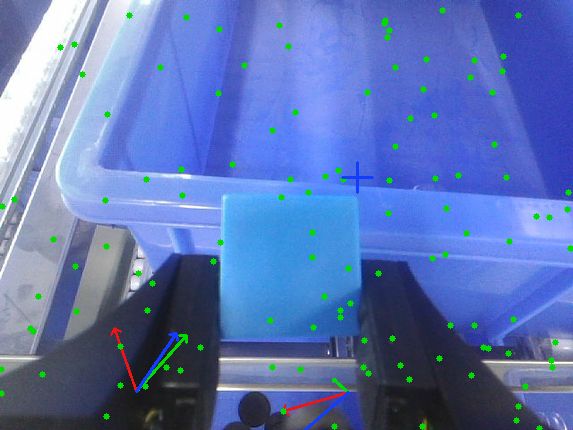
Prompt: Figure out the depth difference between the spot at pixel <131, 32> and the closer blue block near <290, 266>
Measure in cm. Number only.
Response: 12.5

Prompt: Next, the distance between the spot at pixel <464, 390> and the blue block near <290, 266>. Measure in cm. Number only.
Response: 4.5

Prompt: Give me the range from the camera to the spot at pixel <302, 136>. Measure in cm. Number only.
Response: 42.1

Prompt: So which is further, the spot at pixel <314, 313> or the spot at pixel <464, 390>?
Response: spot at pixel <314, 313>

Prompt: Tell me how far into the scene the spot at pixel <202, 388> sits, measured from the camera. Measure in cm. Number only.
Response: 7.8

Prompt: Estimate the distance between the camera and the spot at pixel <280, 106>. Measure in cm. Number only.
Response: 44.4

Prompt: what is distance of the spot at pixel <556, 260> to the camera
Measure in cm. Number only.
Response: 18.0

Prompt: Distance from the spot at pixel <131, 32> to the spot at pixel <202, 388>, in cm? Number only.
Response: 20.0

